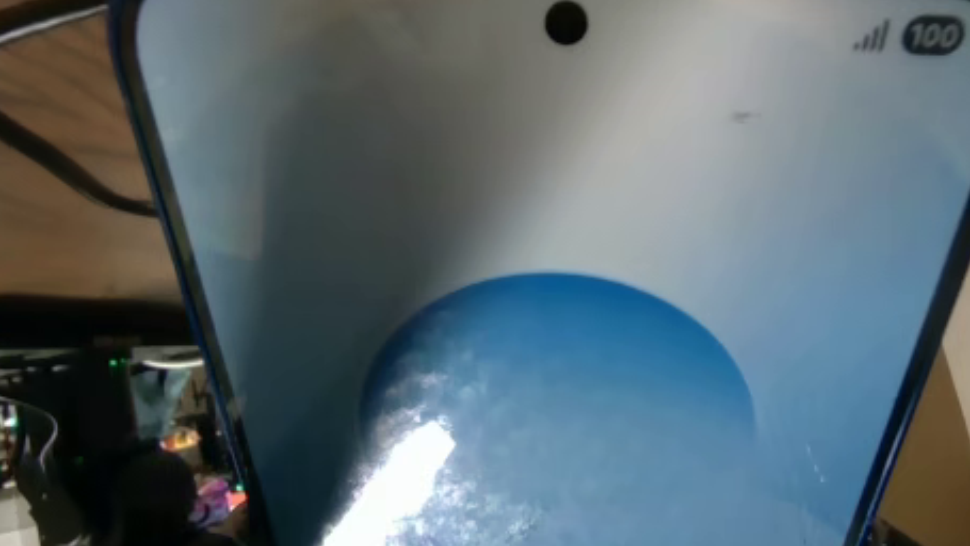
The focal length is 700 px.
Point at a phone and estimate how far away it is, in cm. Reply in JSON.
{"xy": [572, 186], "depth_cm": 6.8}
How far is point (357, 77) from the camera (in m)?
0.065
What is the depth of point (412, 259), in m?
0.073
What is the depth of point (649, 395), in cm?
7.9
